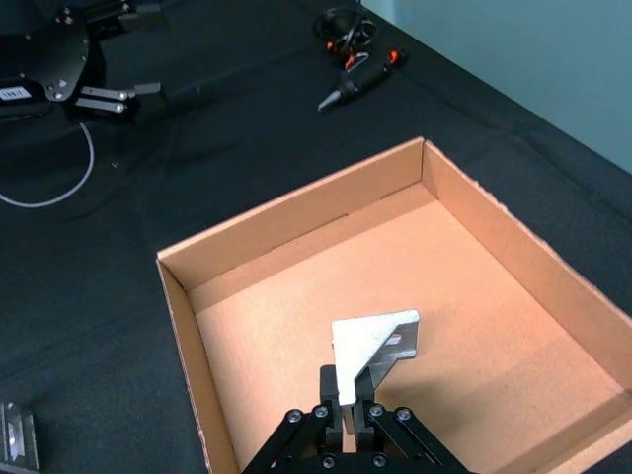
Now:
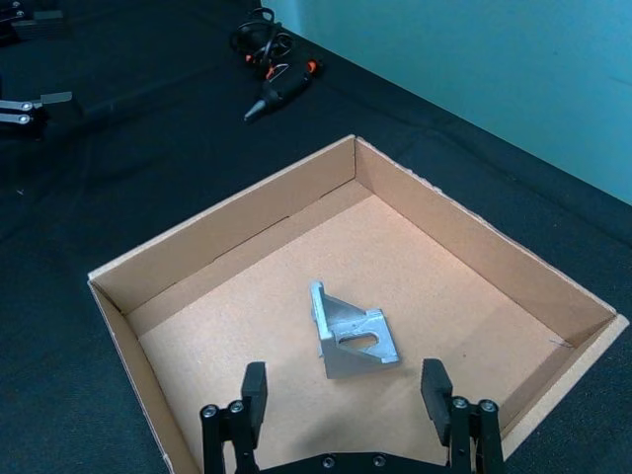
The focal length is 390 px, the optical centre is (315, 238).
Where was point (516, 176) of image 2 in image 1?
[603, 196]
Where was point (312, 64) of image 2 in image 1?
[394, 54]
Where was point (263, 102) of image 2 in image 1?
[338, 92]
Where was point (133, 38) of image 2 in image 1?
[225, 19]
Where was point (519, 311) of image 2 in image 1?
[577, 349]
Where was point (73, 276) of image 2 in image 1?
[147, 248]
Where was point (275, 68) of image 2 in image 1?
[354, 57]
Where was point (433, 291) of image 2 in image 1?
[483, 313]
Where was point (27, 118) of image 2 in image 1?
[122, 107]
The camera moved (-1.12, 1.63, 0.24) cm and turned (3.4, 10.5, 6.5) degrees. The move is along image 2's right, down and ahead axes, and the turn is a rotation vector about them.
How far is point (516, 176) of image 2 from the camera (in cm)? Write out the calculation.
Match in image 1: (603, 196)
Lens distortion: small
With the camera's turn undone = (603, 196) rotated by (-3.4, -10.5, -6.5) degrees = (499, 197)
Shift in y = 197 − 176 = 21 px
Pixels from centre = 197 − 238 = -41 px
Depth = (focal length × move down − pixels from centre × move ahead) ÷ shift = (390 × 1.63 − (-41) × 0.24) ÷ 21 = (635.7 − (-9.84)) ÷ 21 = 645.54 ÷ 21 = 30.7 cm
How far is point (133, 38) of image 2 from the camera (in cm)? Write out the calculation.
Match in image 1: (225, 19)
Lens distortion: small
With the camera's turn undone = (225, 19) rotated by (-3.4, -10.5, -6.5) degrees = (125, 51)
Shift in y = 51 − 38 = 13 px
Pixels from centre = 51 − 238 = -187 px
Depth = (focal length × move down − pixels from centre × move ahead) ÷ shift = (390 × 1.63 − (-187) × 0.24) ÷ 13 = (635.7 − (-44.88)) ÷ 13 = 680.58 ÷ 13 = 52.4 cm
